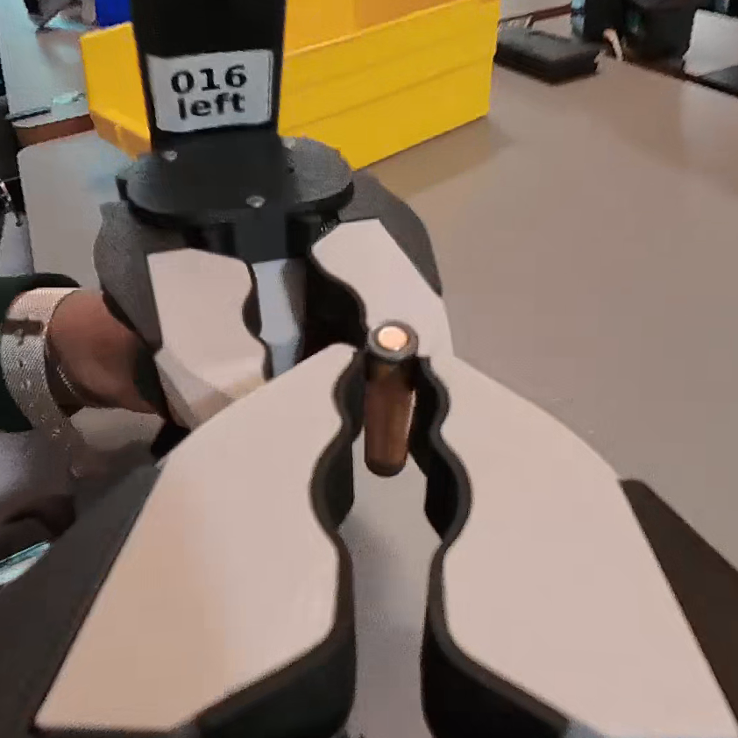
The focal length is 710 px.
Prompt: Compute the depth difference, pixel (678, 220) minus pixel (117, 429).
Options: 167 mm | 97 mm
Response: 97 mm

Prompt: In terms of distance to the camera, which is greater: pixel (499, 635) or pixel (219, 81)?
Options: pixel (219, 81) | pixel (499, 635)
Response: pixel (219, 81)

Prompt: Depth reading at pixel (724, 564)?
Options: 247 mm | 81 mm | 141 mm
Response: 81 mm

